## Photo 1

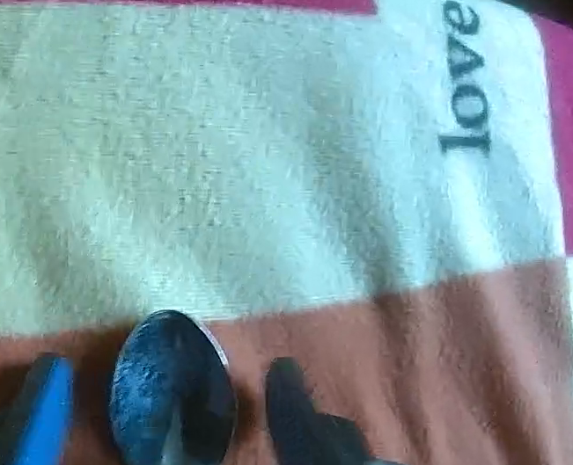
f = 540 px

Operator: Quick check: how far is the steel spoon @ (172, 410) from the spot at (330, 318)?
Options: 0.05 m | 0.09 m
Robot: 0.05 m
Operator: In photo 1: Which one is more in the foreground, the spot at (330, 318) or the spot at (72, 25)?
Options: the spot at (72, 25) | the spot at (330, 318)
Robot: the spot at (72, 25)
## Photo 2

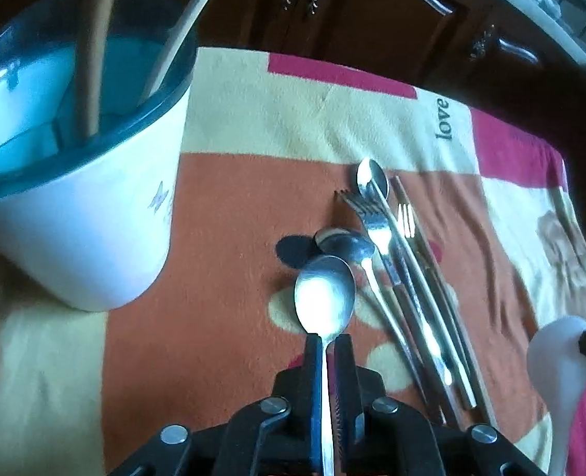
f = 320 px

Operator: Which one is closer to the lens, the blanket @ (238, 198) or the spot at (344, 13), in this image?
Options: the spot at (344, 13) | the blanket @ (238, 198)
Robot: the blanket @ (238, 198)
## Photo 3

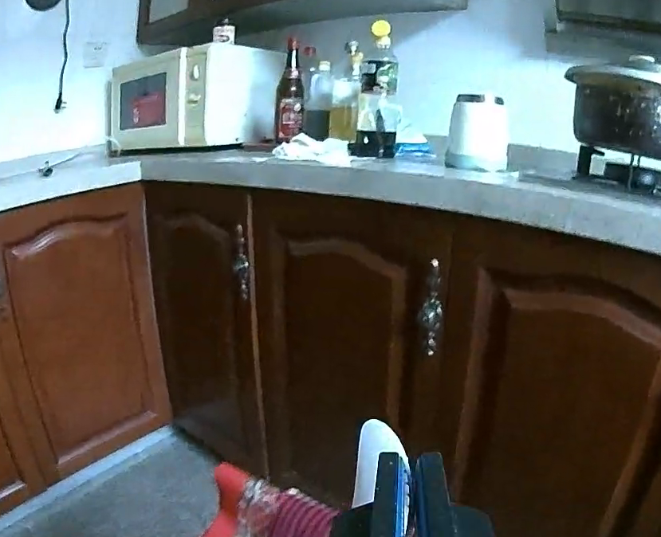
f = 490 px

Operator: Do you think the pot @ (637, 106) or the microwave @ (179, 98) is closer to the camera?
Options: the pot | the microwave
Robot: the pot
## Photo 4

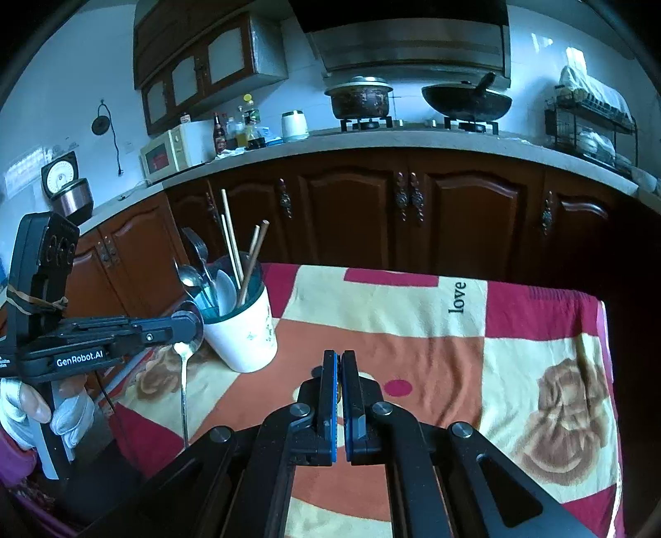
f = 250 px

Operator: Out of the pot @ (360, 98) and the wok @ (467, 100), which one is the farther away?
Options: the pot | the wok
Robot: the pot
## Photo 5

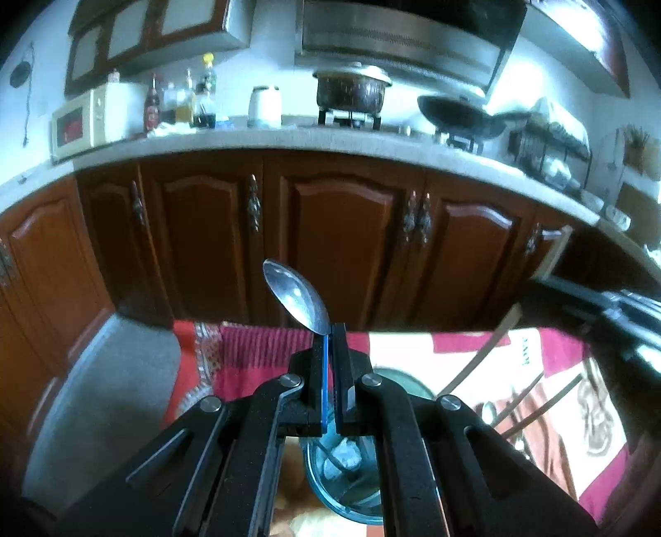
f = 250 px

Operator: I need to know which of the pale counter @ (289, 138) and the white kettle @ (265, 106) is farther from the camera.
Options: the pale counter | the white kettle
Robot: the white kettle
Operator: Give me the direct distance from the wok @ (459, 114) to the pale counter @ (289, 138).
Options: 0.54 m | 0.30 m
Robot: 0.54 m
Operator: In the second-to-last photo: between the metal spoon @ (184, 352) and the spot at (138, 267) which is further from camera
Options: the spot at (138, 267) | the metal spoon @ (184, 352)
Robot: the spot at (138, 267)
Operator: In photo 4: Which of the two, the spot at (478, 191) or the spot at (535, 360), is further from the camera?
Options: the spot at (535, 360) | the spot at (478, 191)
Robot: the spot at (478, 191)
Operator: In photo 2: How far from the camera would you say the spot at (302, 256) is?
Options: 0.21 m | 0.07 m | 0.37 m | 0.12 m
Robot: 0.21 m
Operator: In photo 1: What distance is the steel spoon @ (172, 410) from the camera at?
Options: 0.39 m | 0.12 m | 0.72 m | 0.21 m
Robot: 0.12 m
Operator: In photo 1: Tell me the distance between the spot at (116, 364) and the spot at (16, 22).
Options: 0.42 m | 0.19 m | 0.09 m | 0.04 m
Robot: 0.09 m
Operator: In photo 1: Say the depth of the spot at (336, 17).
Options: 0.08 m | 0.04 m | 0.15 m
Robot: 0.15 m
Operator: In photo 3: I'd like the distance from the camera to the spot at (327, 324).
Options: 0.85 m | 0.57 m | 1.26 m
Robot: 0.85 m
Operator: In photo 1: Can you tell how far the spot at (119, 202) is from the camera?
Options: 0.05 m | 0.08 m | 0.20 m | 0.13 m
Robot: 0.13 m
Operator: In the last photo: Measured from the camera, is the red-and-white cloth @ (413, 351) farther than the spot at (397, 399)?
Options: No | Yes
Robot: Yes
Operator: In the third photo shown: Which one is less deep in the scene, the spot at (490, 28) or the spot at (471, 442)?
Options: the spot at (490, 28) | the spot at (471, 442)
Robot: the spot at (471, 442)
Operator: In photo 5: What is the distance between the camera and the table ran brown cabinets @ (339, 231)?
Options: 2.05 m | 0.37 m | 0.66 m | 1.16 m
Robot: 0.66 m
